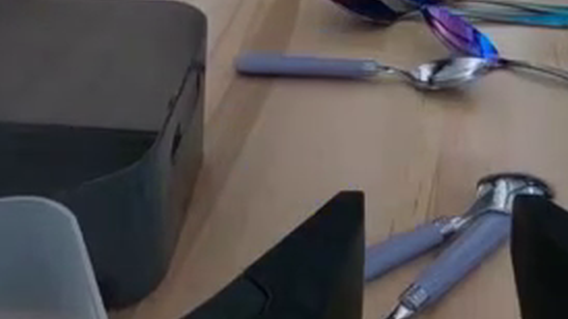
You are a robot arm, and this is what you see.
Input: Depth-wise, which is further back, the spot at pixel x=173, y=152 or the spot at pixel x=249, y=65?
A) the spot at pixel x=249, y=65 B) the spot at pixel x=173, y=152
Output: A)
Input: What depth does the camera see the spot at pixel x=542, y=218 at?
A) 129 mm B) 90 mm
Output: B)
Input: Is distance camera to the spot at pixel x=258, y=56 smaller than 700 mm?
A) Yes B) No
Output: A)
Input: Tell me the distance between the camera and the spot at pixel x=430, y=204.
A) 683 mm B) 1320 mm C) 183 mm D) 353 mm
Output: D)
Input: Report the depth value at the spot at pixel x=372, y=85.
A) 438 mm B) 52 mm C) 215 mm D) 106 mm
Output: A)
